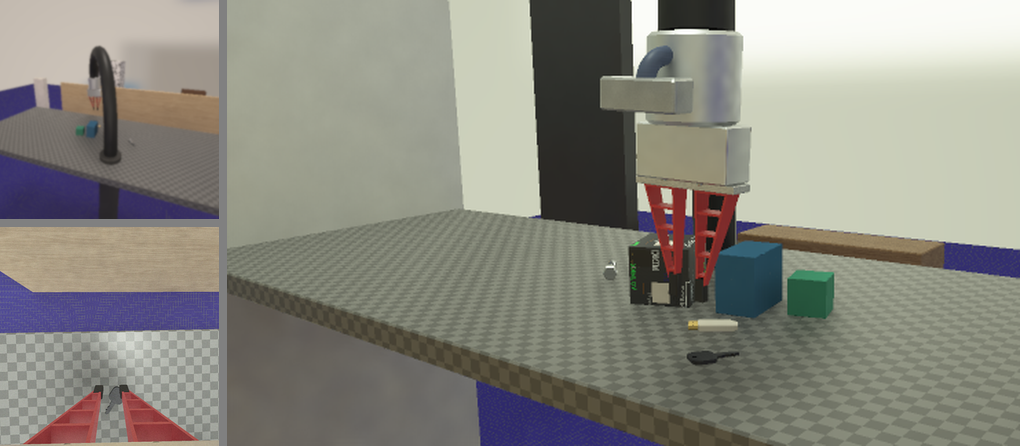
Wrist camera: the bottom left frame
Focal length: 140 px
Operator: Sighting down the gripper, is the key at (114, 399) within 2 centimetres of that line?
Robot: Nope
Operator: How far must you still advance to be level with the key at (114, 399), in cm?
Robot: 5.9 centimetres
